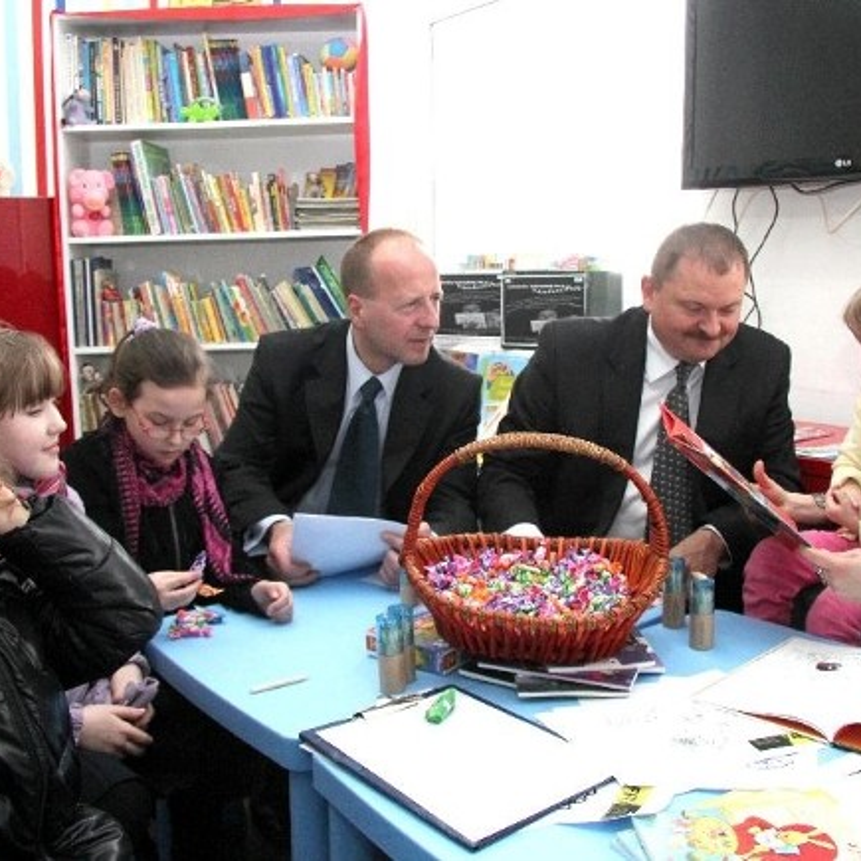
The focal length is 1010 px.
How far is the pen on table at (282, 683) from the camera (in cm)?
136.6
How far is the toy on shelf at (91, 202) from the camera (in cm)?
409.4
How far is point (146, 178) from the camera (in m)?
4.145
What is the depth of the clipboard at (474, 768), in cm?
111.6
